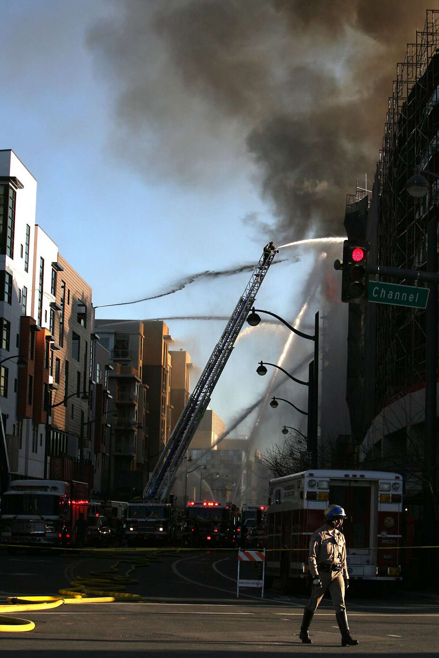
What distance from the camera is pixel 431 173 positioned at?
750 inches

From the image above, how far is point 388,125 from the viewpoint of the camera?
5144 cm

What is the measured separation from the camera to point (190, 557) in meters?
40.2

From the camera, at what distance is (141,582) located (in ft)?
73.8

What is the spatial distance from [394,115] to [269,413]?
2732 cm

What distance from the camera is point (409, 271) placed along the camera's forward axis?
620 inches

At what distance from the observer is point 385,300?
15.7 meters

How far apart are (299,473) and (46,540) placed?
2022 centimetres

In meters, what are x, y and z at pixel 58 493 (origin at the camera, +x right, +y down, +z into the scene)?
(-6.75, 6.89, 39.19)

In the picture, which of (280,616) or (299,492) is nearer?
(280,616)

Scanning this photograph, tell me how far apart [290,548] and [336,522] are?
9261mm

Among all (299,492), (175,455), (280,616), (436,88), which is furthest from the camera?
(175,455)

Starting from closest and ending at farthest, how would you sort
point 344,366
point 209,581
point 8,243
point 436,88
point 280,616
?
point 280,616 → point 209,581 → point 436,88 → point 8,243 → point 344,366

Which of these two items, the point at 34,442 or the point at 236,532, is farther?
the point at 34,442

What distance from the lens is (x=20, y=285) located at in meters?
60.3

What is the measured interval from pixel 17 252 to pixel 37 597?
4588cm

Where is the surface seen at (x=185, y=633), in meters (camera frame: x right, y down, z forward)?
(-0.44, 3.93, 12.03)

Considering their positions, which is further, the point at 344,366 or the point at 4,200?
the point at 344,366

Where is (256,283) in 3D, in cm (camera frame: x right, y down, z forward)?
(207, -257, 5253)

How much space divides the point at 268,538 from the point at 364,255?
37.8 ft

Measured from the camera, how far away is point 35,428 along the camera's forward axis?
64812mm

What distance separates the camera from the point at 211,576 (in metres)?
26.1

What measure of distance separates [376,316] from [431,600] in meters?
32.4
